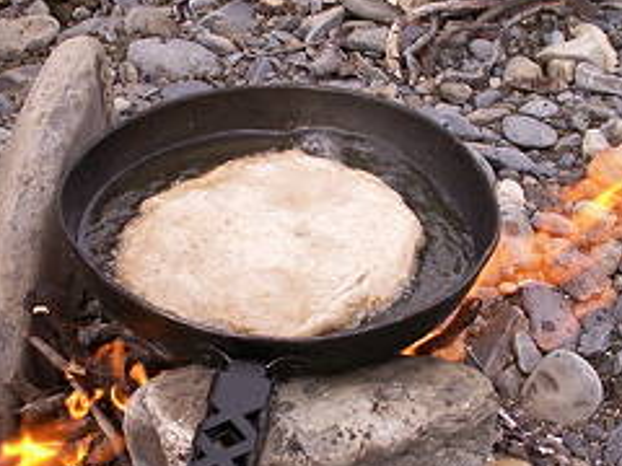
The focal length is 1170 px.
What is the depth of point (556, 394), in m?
0.783
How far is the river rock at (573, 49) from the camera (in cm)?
118.4
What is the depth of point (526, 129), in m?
1.013
